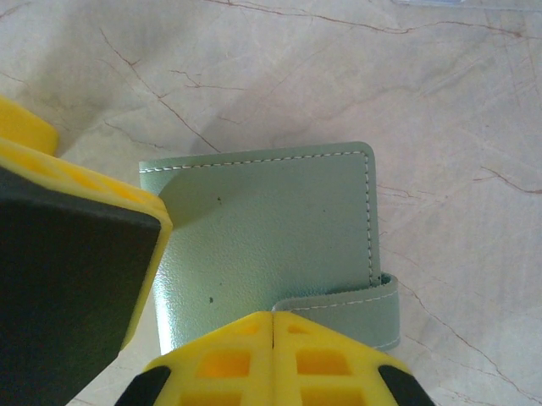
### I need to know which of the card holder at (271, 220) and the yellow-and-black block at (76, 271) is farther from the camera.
the card holder

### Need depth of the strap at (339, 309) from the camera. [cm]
about 10.1 centimeters

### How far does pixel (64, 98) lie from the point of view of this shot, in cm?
about 11.8 centimeters

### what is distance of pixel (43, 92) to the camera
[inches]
about 4.6 inches

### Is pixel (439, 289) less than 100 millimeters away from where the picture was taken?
no

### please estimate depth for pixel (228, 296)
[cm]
about 10.4 centimeters

